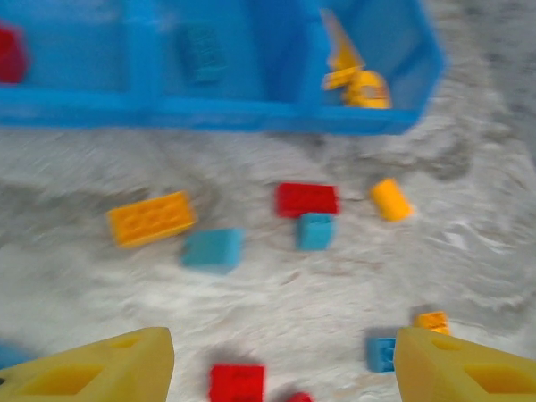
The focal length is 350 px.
### As a shutter curtain closes across the frame starting from the left, which is hidden last, the wide teal block at 213,249 or the orange block at 390,199?
the orange block

### If the wide teal block at 213,249 and the red block at 307,199 traded places, would the wide teal block at 213,249 then be on the right or left of the red block at 307,199 in the photo?
right

### Switching this landscape shot to portrait by rotating it 90 degrees to the left, is the red block at 307,199 below or above the orange block at 390,199?
below

### Which edge of the image, right or left, is the gripper closer to than the long orange brick at 151,217 is?
right

### Which side of the red square brick at 237,387, left or right in the camera view, faces away from the long orange brick at 151,217?
right

